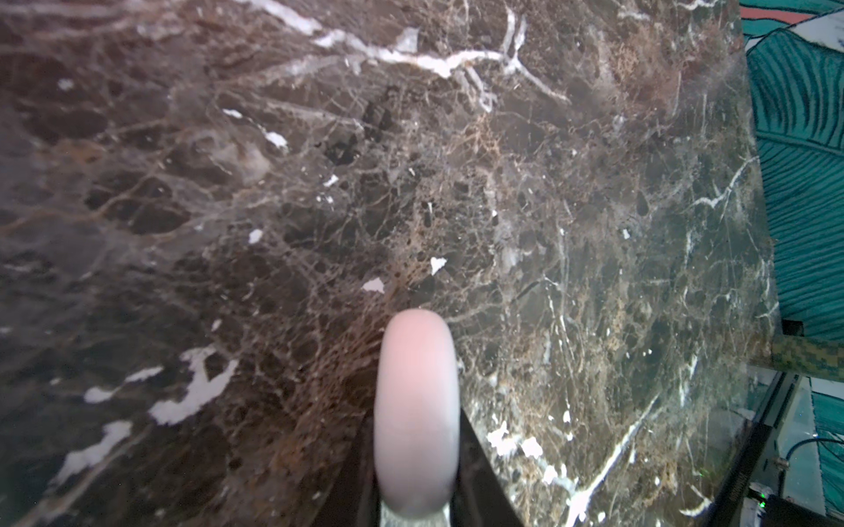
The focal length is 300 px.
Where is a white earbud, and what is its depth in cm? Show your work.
Pixel: (417, 392)
Opposite edges: (374, 412), (459, 414)
Size in pixels = √((459 − 374)² + (414 − 412)²) = 85 px
True size ≈ 2.0 cm
Distance = focal length × true size ÷ size in pixels = 300 × 2.0 ÷ 85 = 7.1 cm
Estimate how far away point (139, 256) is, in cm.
7.6
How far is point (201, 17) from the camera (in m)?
0.084
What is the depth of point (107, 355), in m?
0.072
